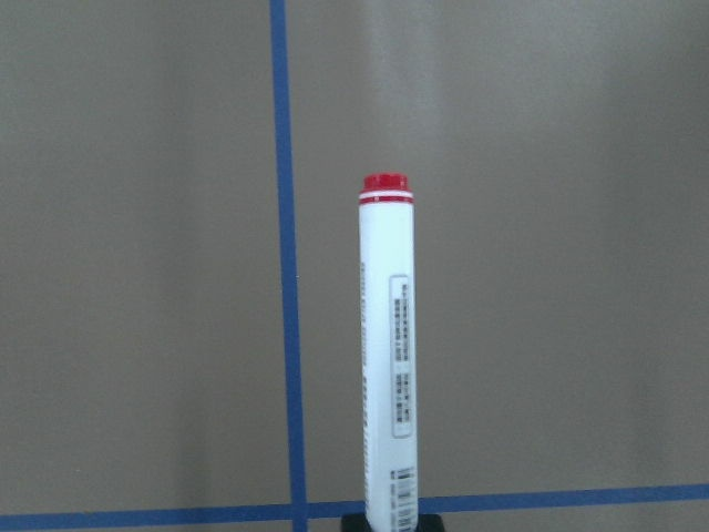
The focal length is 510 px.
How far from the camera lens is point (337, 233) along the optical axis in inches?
13.21

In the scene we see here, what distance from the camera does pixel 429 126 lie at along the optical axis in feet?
1.11

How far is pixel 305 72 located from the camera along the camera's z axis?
0.34m

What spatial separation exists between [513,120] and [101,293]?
291 mm

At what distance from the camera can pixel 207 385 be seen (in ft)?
1.08

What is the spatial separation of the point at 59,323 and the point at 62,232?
5.8 cm

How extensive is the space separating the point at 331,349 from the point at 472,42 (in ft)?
0.73

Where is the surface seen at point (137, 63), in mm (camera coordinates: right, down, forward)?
(-141, -133, 333)

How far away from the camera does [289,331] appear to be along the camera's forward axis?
1.093ft

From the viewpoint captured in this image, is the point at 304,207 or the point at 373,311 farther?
the point at 304,207

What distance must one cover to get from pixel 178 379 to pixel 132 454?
0.06 meters

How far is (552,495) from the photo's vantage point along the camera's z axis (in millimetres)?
335

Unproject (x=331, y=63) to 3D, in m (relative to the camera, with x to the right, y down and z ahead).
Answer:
(-0.015, -0.134, 0.338)

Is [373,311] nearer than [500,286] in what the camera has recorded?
Yes

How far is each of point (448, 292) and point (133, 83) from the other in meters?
0.24

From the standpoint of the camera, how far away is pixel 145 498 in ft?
1.07

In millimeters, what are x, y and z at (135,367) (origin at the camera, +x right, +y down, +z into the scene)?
(-140, 64, 330)

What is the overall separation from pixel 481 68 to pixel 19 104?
30.1cm

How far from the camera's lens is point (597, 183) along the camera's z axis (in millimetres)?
340

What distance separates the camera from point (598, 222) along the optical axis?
33.9 cm
